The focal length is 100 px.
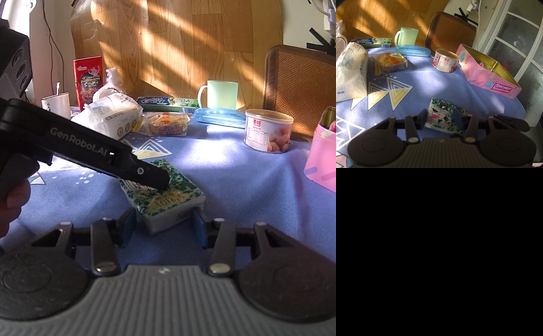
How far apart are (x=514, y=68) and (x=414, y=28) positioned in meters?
0.704

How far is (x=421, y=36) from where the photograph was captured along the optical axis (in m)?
0.463

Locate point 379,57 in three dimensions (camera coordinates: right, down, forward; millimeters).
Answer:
(-164, -83, 205)

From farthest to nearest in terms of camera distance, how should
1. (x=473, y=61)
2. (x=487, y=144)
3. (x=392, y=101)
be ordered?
(x=473, y=61) → (x=392, y=101) → (x=487, y=144)

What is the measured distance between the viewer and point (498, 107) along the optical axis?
278mm

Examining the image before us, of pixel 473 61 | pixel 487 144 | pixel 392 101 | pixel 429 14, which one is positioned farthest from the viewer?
pixel 429 14

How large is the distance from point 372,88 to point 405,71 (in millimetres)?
109

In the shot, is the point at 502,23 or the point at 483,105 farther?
the point at 502,23

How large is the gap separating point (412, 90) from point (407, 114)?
0.207ft

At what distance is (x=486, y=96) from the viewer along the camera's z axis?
300mm

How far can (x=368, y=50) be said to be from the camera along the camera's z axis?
28.1 cm

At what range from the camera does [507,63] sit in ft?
1.923

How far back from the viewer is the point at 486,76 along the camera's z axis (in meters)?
0.301

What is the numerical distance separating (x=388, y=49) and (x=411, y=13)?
22.0 cm

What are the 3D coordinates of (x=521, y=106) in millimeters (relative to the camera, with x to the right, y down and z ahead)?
(441, 97, 389)

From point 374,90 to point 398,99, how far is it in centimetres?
5.8

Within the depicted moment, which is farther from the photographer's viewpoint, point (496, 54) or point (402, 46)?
point (496, 54)

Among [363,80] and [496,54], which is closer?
[363,80]

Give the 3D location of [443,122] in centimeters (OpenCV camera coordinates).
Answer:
(0.3, 5.2, 14.3)

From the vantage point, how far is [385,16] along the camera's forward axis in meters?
0.296

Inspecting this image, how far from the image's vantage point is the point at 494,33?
61.0 centimetres

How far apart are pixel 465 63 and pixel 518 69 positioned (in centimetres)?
46.9

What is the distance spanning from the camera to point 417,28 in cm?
42.9
